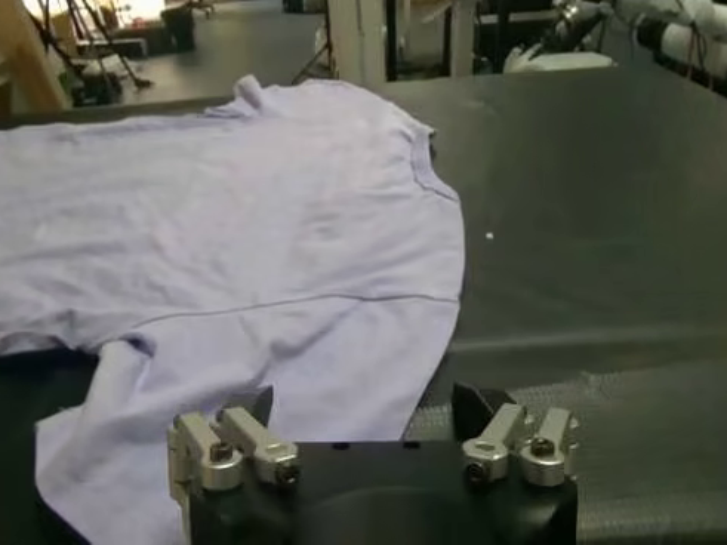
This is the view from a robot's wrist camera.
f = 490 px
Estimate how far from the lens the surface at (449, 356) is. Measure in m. 0.254 metres
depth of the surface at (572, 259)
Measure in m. 0.314 metres
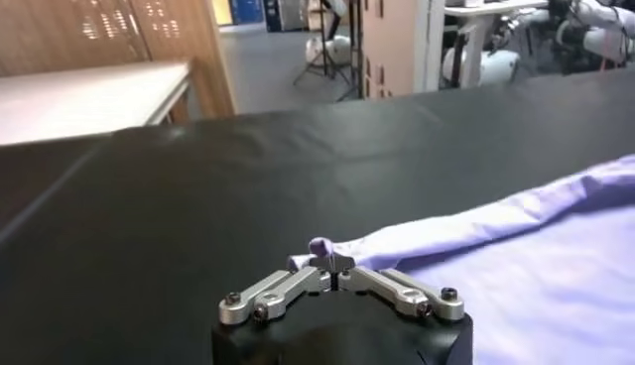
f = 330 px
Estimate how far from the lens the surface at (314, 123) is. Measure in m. 0.502 metres
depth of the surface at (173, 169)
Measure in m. 0.429 metres
